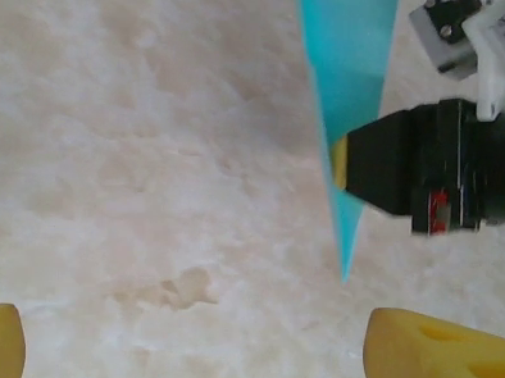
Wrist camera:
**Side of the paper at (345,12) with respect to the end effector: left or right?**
right

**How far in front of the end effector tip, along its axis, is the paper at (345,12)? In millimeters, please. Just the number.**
256

